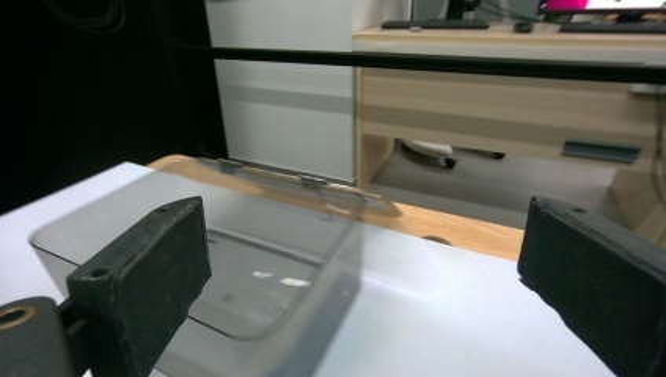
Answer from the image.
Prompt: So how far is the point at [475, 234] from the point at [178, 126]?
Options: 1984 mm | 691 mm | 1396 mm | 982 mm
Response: 1396 mm

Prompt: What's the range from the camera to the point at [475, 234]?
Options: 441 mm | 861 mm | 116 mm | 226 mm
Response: 441 mm

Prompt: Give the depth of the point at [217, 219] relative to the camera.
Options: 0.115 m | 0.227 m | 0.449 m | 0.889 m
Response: 0.449 m

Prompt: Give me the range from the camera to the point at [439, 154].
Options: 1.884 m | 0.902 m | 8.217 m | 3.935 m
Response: 1.884 m

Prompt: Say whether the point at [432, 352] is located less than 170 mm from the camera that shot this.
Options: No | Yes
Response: No

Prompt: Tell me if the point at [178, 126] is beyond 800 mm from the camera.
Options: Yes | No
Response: Yes

